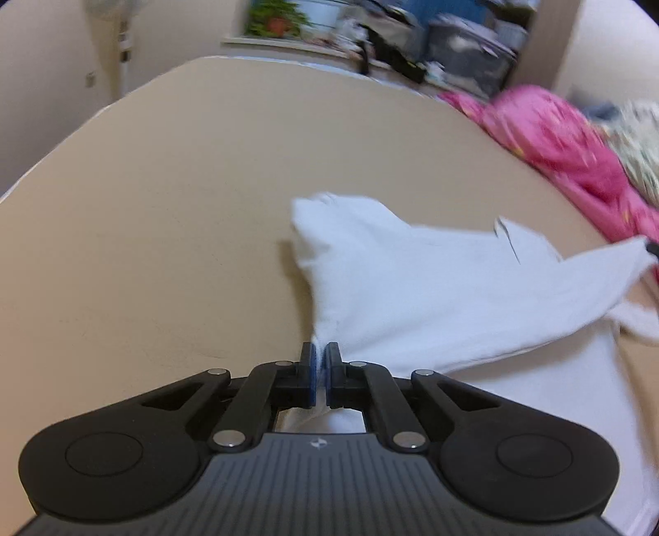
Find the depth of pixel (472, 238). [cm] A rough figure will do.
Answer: 31
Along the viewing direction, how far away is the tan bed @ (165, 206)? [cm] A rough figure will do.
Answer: 26
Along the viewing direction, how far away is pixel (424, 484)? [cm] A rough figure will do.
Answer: 5
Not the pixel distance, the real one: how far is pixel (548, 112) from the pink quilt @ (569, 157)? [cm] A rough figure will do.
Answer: 25
